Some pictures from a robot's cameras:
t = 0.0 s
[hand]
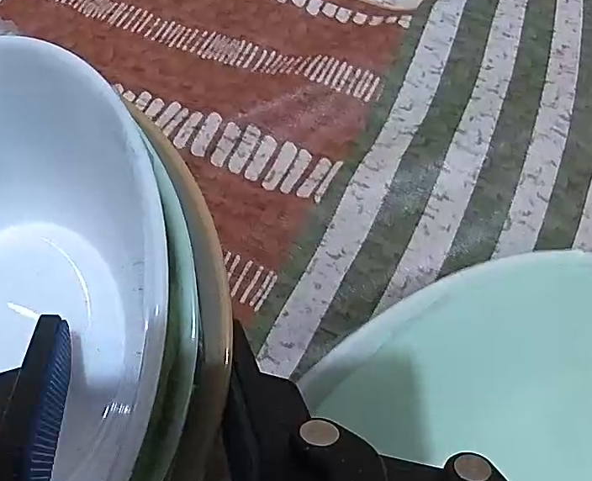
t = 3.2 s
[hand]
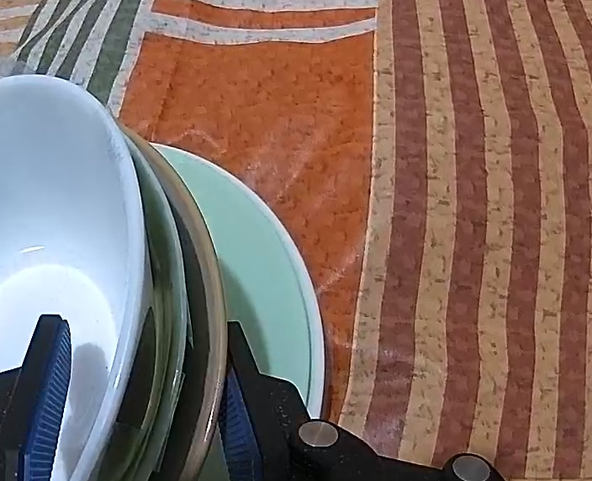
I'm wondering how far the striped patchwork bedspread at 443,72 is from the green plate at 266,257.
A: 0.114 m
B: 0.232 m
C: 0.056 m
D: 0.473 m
A
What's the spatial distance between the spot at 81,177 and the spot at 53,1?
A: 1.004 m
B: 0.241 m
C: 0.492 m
B
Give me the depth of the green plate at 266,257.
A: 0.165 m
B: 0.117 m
A
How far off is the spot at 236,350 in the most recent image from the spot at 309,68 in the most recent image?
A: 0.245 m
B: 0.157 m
B
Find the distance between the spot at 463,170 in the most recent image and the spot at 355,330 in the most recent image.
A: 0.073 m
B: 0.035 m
A
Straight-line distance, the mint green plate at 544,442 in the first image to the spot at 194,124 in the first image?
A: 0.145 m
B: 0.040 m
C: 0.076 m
A
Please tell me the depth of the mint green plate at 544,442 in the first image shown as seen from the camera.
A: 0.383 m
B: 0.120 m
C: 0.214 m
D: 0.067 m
B
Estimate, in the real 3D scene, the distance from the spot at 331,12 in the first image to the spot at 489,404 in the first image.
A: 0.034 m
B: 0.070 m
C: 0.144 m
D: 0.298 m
C
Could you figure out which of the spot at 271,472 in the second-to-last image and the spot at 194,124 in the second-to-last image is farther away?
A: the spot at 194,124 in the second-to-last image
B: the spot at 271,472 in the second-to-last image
A
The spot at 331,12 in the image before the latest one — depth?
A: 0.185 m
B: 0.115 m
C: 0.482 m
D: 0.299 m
A
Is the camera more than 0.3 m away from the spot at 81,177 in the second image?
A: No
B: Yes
A
